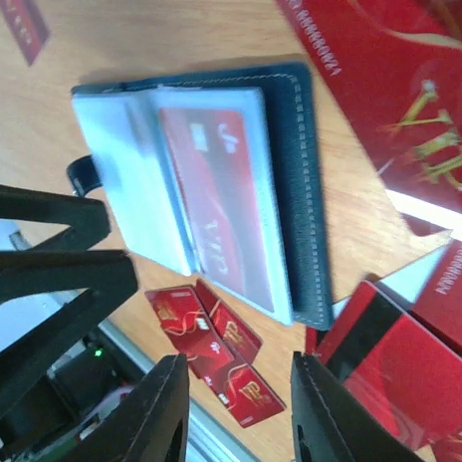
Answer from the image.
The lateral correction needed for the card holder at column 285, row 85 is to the right.
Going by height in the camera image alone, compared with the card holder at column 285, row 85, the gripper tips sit lower.
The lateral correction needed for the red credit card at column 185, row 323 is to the left.
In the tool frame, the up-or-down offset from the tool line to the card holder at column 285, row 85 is 6 cm up.
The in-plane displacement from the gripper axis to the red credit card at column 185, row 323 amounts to 4 cm left and 10 cm down.
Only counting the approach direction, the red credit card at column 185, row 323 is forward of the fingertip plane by 15 cm.
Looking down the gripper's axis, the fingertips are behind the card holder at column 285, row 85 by 6 cm.
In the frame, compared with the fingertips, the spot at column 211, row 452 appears lower.
